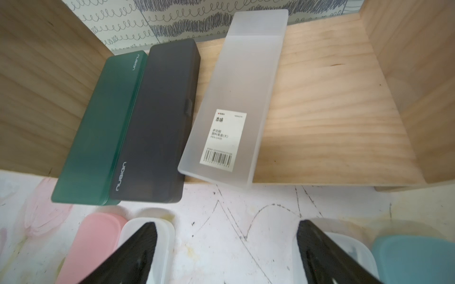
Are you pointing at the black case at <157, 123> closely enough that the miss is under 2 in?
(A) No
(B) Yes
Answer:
(A)
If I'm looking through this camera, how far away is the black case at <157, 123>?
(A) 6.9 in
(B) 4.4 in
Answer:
(A)
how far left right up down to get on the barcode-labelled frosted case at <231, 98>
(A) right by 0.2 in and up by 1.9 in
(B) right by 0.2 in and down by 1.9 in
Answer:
(A)
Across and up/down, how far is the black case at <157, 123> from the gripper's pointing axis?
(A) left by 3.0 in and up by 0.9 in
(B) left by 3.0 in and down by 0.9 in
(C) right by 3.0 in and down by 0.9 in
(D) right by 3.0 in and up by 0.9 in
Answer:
(A)
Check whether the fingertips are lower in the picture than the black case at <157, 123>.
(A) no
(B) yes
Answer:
(B)
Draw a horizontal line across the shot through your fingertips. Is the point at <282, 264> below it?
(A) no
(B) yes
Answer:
(B)
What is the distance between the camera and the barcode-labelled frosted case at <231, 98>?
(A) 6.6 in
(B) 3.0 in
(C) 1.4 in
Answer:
(A)
